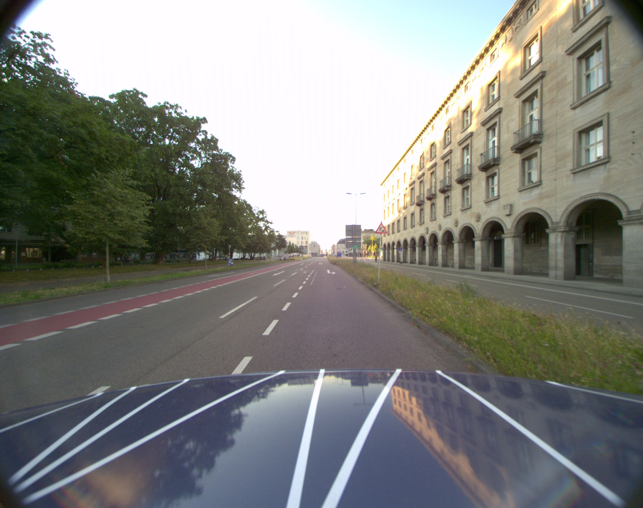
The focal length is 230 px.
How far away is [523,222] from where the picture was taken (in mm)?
17184

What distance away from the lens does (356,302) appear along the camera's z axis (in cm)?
781

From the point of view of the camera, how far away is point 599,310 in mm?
7312

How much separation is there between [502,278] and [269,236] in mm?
42773

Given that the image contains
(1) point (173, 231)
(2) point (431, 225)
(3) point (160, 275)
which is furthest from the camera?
(2) point (431, 225)

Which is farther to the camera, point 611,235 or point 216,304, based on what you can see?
point 611,235

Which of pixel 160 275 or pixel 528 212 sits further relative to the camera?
pixel 160 275

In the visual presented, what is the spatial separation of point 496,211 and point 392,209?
30.9 meters

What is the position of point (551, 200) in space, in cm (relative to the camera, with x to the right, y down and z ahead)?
(1482, -362, 1465)

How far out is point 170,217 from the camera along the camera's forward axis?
888 inches

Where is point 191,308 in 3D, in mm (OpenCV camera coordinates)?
(-4379, 1731, 7534)

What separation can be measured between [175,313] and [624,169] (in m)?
20.5

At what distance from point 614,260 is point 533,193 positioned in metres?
6.02

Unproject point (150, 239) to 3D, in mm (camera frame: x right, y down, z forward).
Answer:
(-21514, -2057, 28140)

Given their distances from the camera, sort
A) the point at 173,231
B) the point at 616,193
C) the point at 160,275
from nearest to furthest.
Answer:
the point at 616,193 → the point at 160,275 → the point at 173,231

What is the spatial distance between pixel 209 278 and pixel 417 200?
30957 millimetres

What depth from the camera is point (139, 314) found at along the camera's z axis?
686cm

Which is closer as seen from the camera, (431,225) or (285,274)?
(285,274)

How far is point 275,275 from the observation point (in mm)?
19142

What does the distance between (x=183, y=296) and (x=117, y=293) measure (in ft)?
14.2

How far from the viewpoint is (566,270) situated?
1392cm

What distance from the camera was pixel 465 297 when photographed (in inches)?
289

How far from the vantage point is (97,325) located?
581 cm
